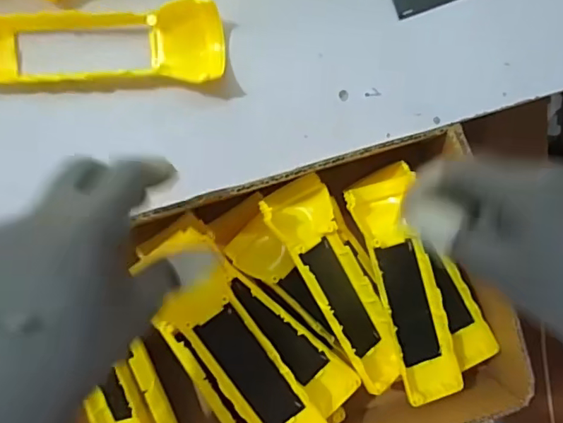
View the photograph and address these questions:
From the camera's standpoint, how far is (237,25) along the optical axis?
38.1 cm

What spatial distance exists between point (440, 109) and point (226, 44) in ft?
0.52

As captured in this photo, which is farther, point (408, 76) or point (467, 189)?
point (408, 76)

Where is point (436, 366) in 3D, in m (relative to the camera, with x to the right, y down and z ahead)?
(0.118, 0.117, 0.374)

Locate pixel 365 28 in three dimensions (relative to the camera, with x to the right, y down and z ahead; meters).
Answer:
(0.062, -0.130, 0.371)

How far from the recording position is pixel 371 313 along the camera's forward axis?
388mm

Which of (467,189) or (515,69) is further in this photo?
(515,69)

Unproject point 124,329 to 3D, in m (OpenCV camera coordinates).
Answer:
(-0.072, 0.057, 0.258)

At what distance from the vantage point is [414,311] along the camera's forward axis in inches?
14.73

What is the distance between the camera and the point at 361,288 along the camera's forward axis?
0.38 meters

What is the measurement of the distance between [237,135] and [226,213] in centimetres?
6.7

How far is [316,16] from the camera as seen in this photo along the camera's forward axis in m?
0.38

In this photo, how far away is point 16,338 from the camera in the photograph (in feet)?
0.74

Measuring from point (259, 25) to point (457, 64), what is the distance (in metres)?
0.14

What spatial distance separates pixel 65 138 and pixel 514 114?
52.3 cm

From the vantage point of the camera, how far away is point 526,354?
335mm

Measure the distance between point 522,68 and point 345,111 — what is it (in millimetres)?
135

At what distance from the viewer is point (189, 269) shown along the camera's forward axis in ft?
0.96

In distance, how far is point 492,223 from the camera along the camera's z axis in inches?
9.96

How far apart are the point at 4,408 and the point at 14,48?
255 mm

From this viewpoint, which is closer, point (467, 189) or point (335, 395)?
point (467, 189)
